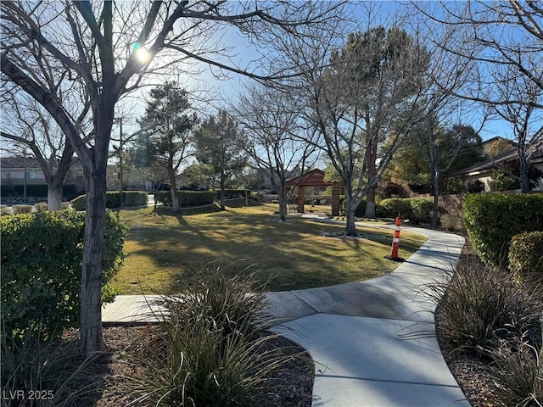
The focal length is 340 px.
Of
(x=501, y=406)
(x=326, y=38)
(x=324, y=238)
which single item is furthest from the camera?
(x=324, y=238)

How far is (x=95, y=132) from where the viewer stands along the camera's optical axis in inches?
131

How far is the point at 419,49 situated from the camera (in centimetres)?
948

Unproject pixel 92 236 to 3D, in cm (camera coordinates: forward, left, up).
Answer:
(328, 172, -32)

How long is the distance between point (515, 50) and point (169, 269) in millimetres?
7426

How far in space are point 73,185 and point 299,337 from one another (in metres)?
44.3

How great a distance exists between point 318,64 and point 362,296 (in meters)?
6.63

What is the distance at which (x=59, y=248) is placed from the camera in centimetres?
356

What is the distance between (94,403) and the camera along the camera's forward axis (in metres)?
2.58

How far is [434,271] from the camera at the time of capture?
7281 mm

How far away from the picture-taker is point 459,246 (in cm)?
1088

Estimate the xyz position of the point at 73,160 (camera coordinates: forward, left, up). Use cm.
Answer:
(1157, 672, 145)

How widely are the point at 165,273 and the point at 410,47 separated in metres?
8.92

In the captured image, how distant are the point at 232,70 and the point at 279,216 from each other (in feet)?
61.6

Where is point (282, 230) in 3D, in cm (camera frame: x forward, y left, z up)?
(1588, -53, -124)

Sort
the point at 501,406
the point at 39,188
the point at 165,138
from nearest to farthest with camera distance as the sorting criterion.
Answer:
the point at 501,406 → the point at 165,138 → the point at 39,188

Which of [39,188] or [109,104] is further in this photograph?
[39,188]

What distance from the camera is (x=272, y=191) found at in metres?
57.3

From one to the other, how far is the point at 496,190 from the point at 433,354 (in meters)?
18.5

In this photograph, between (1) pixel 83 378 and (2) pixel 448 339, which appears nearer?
(1) pixel 83 378

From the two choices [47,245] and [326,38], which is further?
[326,38]

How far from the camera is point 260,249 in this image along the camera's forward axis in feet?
34.2

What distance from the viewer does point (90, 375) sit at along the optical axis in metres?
2.92
